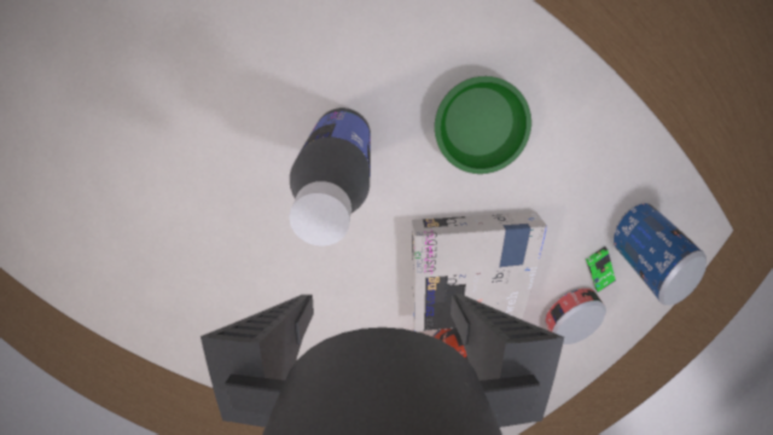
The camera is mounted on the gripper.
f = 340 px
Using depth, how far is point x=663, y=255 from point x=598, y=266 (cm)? approximately 10.6 centimeters
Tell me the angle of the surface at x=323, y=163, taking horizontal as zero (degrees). approximately 67 degrees
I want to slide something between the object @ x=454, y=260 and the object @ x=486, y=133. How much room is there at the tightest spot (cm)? approximately 5.2 centimeters
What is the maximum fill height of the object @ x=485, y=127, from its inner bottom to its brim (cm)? approximately 1.5 centimeters
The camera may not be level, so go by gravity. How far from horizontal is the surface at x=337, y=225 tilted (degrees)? approximately 0 degrees
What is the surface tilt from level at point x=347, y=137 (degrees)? approximately 90 degrees
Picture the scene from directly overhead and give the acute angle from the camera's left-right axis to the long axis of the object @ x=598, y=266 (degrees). approximately 53 degrees
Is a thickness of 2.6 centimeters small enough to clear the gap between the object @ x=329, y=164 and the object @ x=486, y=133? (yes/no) yes
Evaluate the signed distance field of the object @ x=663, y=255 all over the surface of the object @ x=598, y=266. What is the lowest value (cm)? approximately 1.1 centimeters
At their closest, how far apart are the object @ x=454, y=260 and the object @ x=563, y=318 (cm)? approximately 5.7 centimeters
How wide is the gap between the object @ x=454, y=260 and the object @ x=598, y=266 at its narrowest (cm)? approximately 8.7 centimeters
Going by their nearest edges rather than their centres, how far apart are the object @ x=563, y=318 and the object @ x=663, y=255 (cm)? approximately 6.4 centimeters
